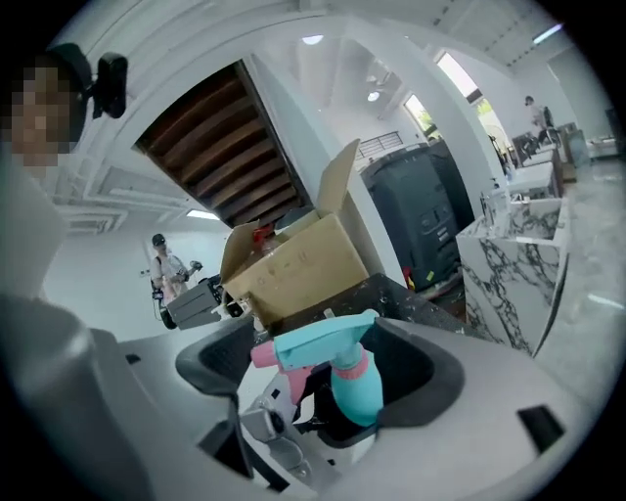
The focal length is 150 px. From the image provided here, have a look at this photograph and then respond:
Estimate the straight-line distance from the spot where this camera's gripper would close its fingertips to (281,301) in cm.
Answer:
46.8

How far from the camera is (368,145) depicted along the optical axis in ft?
15.89

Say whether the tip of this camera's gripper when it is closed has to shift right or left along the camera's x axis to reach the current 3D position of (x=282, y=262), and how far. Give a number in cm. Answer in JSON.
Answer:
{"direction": "left", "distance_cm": 9.5}

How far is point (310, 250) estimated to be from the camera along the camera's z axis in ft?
1.59

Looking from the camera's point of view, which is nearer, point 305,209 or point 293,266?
point 293,266

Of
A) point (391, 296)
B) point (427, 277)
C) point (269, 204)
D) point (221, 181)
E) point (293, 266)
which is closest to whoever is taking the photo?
point (391, 296)

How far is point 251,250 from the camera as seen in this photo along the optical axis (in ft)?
2.88

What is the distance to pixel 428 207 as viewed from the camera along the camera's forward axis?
769 millimetres

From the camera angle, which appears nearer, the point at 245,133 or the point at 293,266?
the point at 293,266

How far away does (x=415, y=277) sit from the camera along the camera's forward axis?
2.848ft

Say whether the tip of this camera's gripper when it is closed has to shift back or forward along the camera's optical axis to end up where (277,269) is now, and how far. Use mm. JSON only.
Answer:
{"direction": "forward", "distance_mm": 392}

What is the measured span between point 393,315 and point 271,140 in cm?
191.7

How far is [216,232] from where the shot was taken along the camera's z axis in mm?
3594

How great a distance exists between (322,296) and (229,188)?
1914 millimetres

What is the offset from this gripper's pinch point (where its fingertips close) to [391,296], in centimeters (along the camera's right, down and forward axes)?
(22.3, 8.0, 25.6)

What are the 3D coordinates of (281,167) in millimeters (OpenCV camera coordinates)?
(-402, -1045, 1758)

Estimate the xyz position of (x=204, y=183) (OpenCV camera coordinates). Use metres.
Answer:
(-1.332, -0.806, 1.512)

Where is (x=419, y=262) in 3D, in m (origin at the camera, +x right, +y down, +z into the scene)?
(0.690, 0.094, 0.830)

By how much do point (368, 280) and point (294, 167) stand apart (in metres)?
2.17

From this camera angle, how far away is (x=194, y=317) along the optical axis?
78.1cm

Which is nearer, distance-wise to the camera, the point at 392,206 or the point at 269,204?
the point at 392,206

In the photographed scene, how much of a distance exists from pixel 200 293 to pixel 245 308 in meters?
0.53

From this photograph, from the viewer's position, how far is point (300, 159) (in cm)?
137.3

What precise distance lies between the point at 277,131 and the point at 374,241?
184.6cm

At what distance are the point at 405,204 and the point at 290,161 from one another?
1869 millimetres

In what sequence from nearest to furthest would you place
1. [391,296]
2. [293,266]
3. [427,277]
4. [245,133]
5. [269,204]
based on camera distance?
[391,296]
[293,266]
[427,277]
[245,133]
[269,204]

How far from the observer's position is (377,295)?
40.7cm
